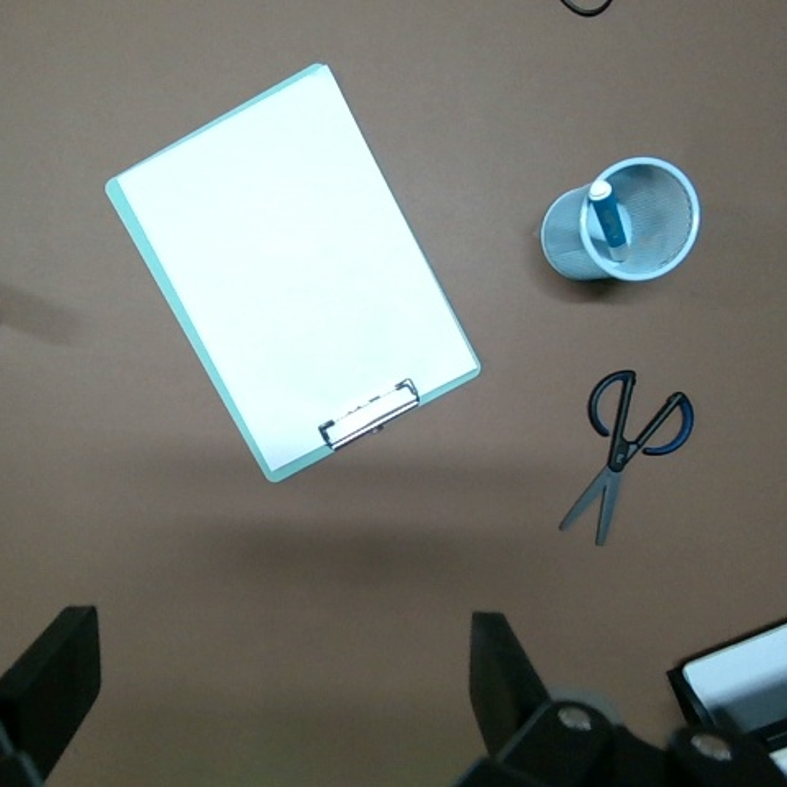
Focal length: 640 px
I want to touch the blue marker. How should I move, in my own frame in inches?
8.4 in right, 6.6 in up, 12.5 in forward
